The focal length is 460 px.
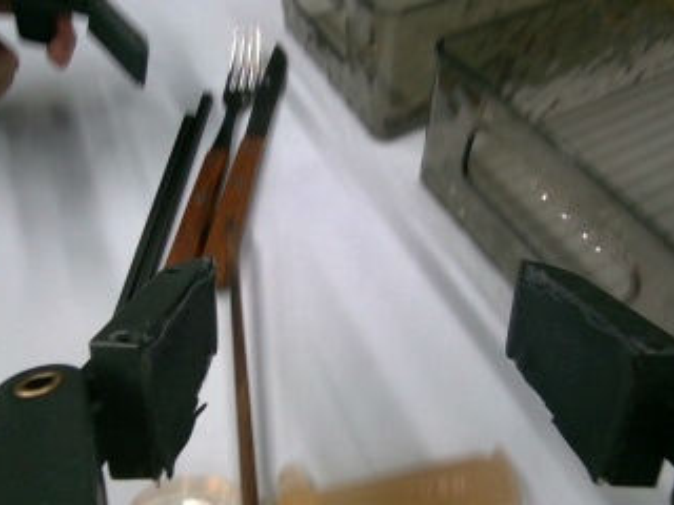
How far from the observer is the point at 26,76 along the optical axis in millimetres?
319

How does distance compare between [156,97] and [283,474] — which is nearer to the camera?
[283,474]

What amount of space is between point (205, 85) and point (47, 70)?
0.125 metres

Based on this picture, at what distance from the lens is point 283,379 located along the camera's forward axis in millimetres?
187

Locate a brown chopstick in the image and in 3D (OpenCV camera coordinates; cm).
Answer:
(243, 411), at (-3.7, 6.3, 18.0)

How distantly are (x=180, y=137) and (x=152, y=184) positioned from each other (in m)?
0.035

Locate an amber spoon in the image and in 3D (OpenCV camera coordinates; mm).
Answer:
(399, 485), at (21, 78, 153)

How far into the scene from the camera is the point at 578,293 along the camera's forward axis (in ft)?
0.267

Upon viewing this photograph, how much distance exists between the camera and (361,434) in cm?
17.4

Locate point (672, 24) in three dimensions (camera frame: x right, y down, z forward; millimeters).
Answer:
(184, -126, 258)

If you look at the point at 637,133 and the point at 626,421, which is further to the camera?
the point at 637,133

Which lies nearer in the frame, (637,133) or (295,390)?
(295,390)

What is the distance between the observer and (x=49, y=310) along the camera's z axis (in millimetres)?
210

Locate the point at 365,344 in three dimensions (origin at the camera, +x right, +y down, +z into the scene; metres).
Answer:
(0.012, 0.039, 0.194)

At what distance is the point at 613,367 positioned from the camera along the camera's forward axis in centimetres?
7.0

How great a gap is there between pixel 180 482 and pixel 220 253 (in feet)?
0.317

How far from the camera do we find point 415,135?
267mm

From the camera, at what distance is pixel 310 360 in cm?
19.1

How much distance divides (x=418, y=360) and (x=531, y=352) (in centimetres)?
10.1
